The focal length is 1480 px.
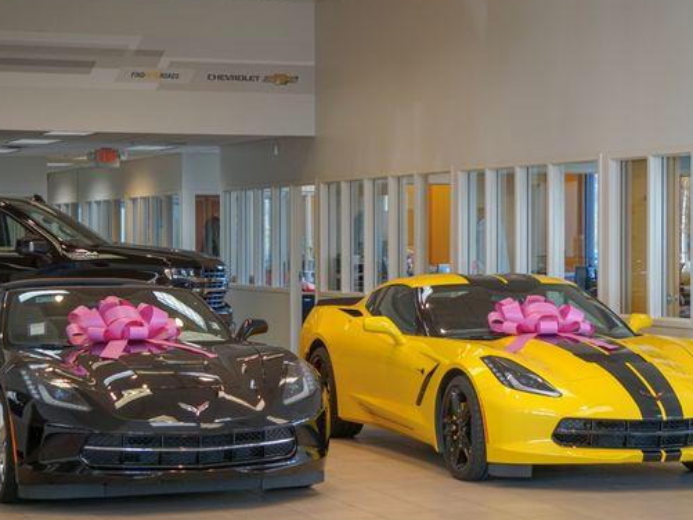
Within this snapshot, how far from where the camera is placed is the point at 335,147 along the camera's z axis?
19093 millimetres

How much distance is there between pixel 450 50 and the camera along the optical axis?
1614 centimetres

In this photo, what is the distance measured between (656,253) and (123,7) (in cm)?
865

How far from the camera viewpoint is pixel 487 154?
50.5 feet

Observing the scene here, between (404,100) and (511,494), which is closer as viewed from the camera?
(511,494)

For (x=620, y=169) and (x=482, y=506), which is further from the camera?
(x=620, y=169)

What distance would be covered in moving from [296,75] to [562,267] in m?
6.45

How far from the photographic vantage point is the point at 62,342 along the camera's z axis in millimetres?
8496

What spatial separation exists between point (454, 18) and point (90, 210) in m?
22.7

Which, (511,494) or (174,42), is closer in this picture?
(511,494)

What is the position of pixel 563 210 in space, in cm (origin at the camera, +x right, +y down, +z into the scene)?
(208, -47, 1410)

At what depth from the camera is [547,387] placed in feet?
27.2

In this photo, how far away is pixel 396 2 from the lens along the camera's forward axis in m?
17.3

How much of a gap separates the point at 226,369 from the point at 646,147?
5843mm

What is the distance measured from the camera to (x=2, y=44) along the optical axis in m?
17.9

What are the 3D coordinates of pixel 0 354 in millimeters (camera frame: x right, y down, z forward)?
(-1910, 523, 8153)

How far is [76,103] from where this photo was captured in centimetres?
1847

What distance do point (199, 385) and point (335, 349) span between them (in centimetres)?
281

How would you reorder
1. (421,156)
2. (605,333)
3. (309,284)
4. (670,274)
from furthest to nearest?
(309,284) > (421,156) > (670,274) > (605,333)

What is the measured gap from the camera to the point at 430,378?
8984 mm

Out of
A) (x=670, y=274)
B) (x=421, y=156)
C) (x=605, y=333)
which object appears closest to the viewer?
(x=605, y=333)

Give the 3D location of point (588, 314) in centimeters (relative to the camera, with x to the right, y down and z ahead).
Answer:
(163, 37, 993)

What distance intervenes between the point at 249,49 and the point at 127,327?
11.1m
